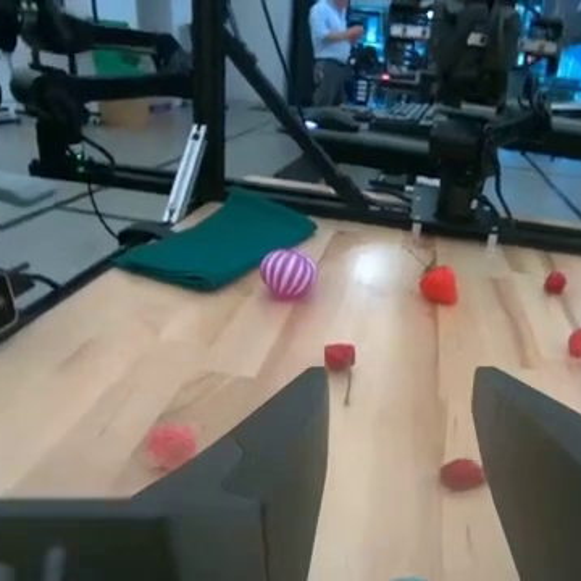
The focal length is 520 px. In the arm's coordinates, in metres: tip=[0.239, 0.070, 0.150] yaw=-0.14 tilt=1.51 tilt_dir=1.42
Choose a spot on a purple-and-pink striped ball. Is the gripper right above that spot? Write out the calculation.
Purple-and-pink striped ball: at (289, 267)
Going straight down, the gripper lands: below the picture
Offset right in the picture ≈ -0.067 m
Offset up in the picture ≈ 0.374 m
Picture right, in the arm's axes = (cos(yaw), sin(yaw)) = (cos(-0.14), sin(-0.14)) = (0.990, -0.140)
Picture up, in the arm's axes = (-sin(yaw), cos(yaw)) = (0.140, 0.990)
Move = offset right × picture right + offset up × picture up = -0.067 × (0.990, -0.140) + 0.374 × (0.140, 0.990) = (-0.014, 0.380) m
Goal = tip + move = (0.239, 0.070) + (-0.014, 0.380) = (0.225, 0.450) m
Distance to move = √((-0.014)² + 0.380²) = 0.380 m
Lined up (within 0.02 m)? 0.380 ≥ 0.02, so no
